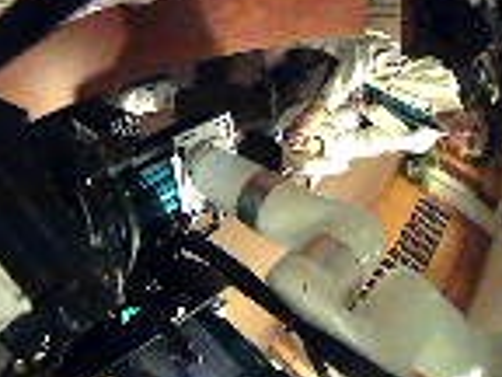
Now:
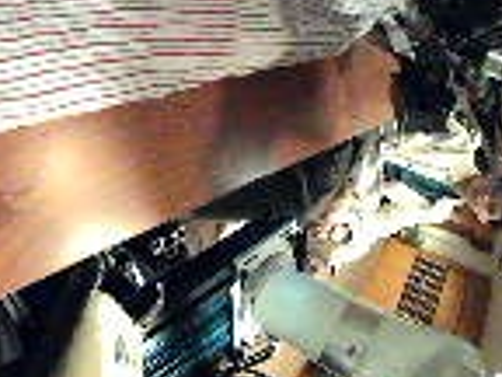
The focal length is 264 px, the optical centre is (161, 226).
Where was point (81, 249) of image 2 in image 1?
[47, 107]
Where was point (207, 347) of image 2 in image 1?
[157, 207]
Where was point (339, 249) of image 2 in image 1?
[314, 162]
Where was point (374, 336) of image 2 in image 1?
[271, 193]
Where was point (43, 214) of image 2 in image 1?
[27, 89]
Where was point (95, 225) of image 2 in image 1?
[53, 95]
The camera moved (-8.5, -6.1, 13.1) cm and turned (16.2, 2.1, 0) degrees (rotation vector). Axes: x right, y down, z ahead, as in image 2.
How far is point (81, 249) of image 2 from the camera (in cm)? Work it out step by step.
Same point in image 1: (47, 107)
Lens distortion: too large to triangulate
Estimated depth: about 13.1 cm
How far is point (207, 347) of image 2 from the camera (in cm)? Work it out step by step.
Same point in image 1: (157, 207)
Lens distortion: too large to triangulate
Estimated depth: about 33.2 cm
